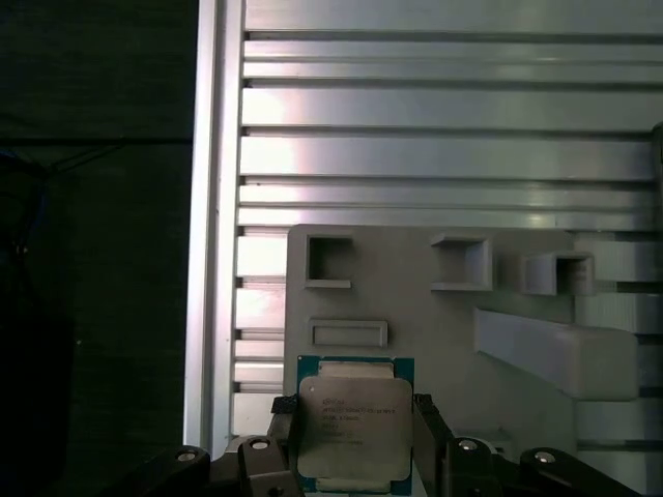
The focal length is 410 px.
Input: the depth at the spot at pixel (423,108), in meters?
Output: 0.325 m
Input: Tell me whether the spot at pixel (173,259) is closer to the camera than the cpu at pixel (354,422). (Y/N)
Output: N
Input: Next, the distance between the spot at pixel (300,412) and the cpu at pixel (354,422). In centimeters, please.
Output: 2.0 cm
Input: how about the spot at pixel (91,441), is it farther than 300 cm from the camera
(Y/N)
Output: N
